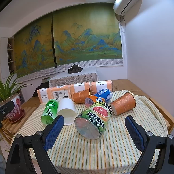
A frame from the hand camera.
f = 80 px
How far into the scene is point column 104, row 103, counting from the camera, in feet?
Answer: 0.8 feet
How far into the scene is the tissue packs seen at column 80, row 87, counting from the camera, in feet?
Answer: 1.4 feet
How far into the scene is the grapefruit tea bottle seen at column 93, row 120, counting from the camera, in feet?
Answer: 0.6 feet
How far into the scene is point column 87, row 29, counting from the camera, in feet?
Answer: 4.8 feet
How far into the scene is point column 25, row 69, counting from the camera, in feet?
Answer: 5.9 feet
